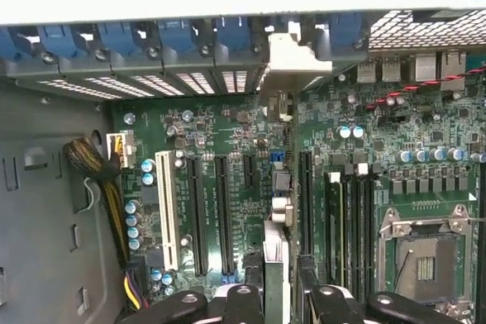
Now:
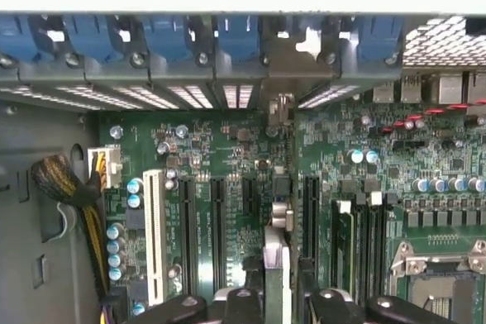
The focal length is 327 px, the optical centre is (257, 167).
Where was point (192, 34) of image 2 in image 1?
[196, 30]
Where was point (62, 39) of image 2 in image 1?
[91, 38]
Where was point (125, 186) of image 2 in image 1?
[139, 166]
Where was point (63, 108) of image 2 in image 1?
[83, 98]
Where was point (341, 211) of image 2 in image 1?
[332, 180]
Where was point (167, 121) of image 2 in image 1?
[174, 107]
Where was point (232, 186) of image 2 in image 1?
[234, 163]
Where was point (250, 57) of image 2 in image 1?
[242, 47]
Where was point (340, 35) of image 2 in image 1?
[316, 26]
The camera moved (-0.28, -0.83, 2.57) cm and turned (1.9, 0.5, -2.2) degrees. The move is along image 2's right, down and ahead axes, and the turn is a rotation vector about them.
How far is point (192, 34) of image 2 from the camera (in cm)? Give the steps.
Same point in image 1: (196, 30)
Lens distortion: small
Without the rotation = (196, 30) rotated by (-1.9, -0.5, 2.2) degrees = (199, 40)
Shift in x = 199 - 192 = 7 px, too small to triangulate
Depth by eye ≈ 9.8 cm
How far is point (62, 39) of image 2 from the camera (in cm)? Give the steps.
Same point in image 1: (91, 38)
Lens distortion: small
Without the rotation = (91, 38) rotated by (-1.9, -0.5, 2.2) degrees = (94, 44)
Shift in x = 94 - 62 = 32 px
Pixels from centre = 94 - 257 = -163 px
Depth = (focal length · move right - pixels from centre · move ahead) / shift = (327 · (-0.28) - (-163) · 2.57) / 32 = (-91.56 - (-418.91)) / 32 = 327.35 / 32 = 10.2 cm
